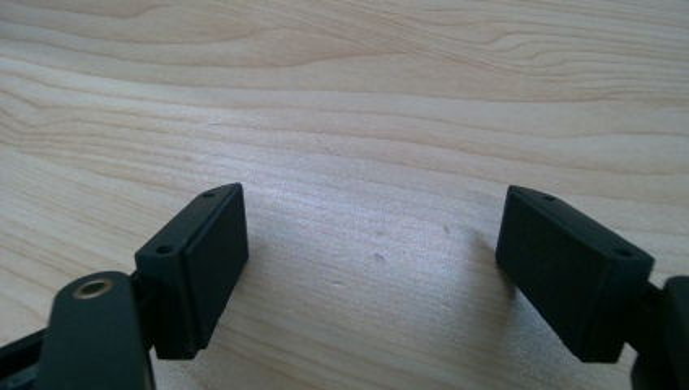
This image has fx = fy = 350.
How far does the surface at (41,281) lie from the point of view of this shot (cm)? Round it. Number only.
10
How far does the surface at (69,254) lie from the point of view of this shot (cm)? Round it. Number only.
10
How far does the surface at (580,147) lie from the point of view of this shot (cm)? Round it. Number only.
12
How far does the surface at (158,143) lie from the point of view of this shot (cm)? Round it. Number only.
12
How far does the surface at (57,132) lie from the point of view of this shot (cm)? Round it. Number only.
12
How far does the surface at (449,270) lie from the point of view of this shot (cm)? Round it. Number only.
10
